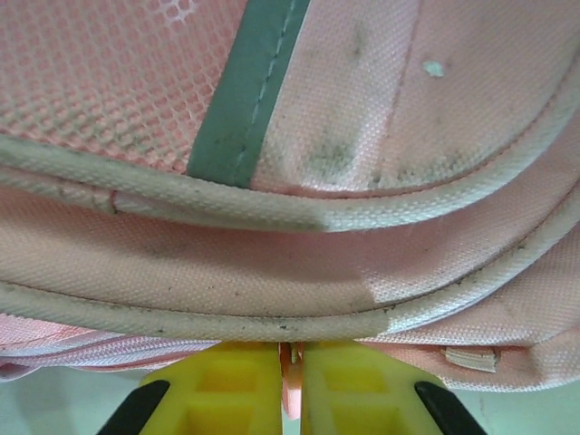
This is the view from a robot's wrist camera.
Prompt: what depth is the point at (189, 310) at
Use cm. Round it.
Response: Estimated at 7 centimeters.

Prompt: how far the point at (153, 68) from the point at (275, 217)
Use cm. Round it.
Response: Roughly 3 centimeters in a straight line.

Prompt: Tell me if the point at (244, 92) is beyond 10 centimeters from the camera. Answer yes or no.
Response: no

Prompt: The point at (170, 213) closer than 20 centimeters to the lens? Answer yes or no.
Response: yes

